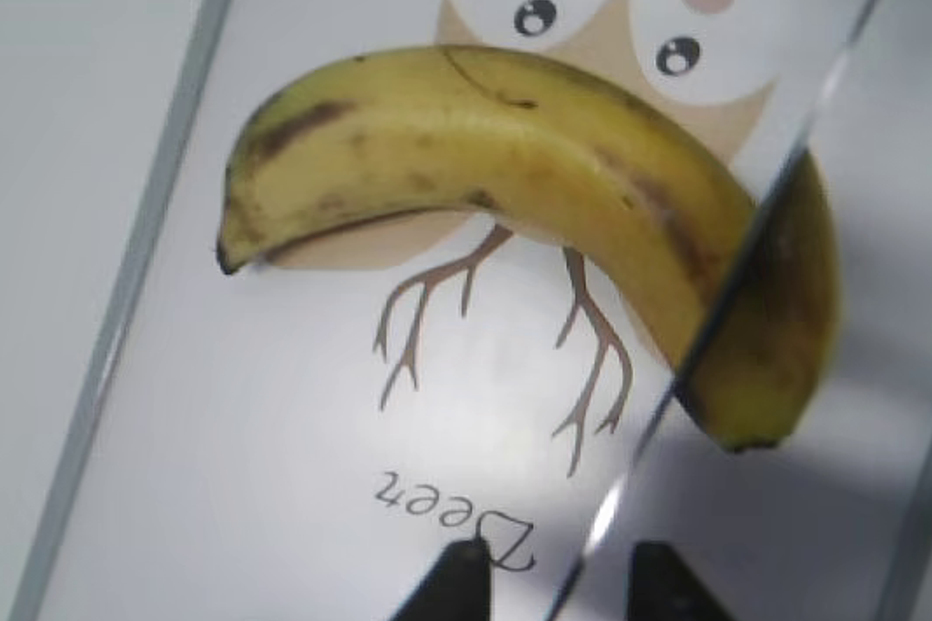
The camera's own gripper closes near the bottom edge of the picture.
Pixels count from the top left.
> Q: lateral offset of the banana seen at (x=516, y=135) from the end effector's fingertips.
Left: 8 millimetres
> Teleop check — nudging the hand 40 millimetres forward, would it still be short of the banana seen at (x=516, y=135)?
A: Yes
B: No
A
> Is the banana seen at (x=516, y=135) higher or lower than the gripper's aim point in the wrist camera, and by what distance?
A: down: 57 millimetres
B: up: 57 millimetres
B
